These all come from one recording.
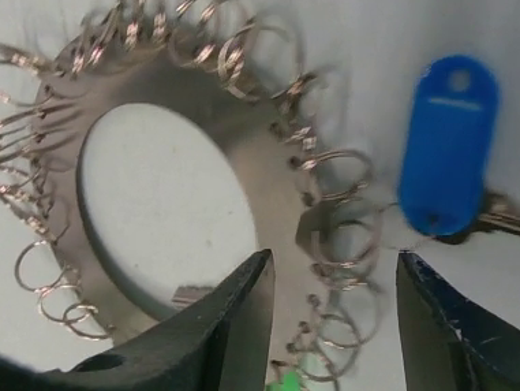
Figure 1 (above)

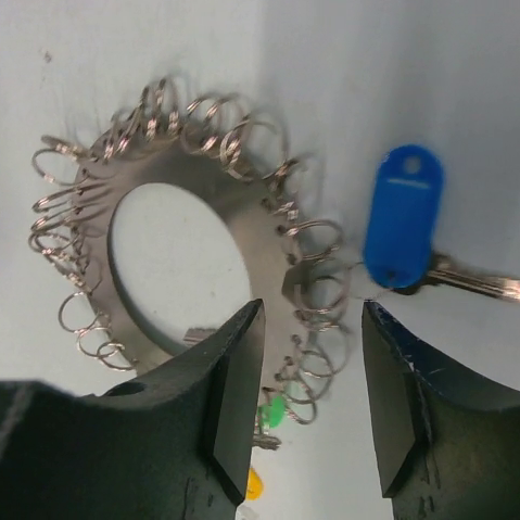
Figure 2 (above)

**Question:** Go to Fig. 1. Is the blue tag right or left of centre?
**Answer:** right

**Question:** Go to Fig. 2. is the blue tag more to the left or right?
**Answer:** right

